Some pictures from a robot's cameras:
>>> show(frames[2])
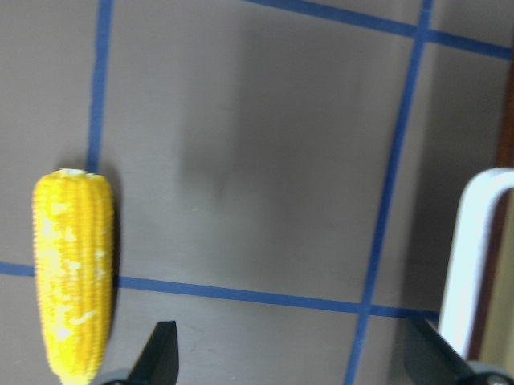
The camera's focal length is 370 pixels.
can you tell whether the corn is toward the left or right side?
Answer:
left
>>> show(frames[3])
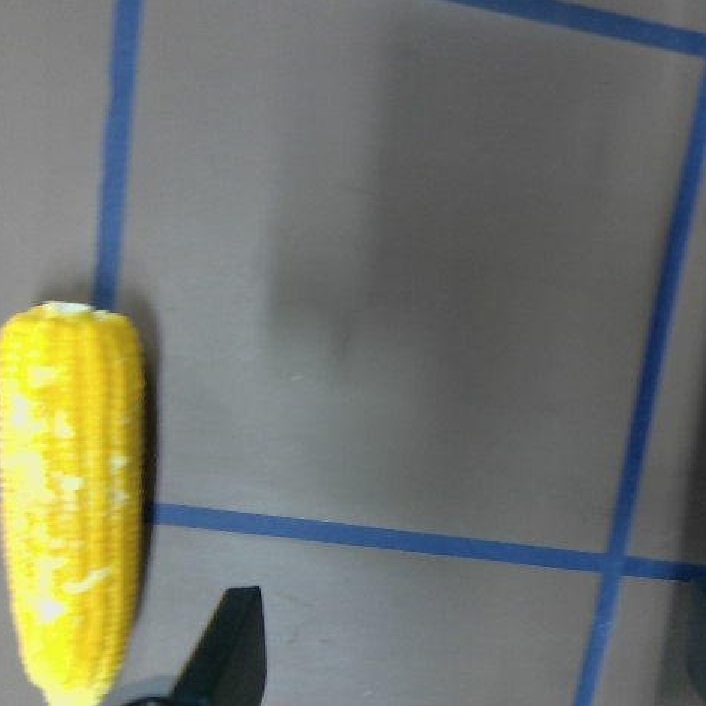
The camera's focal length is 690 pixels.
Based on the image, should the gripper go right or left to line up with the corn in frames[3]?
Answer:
left
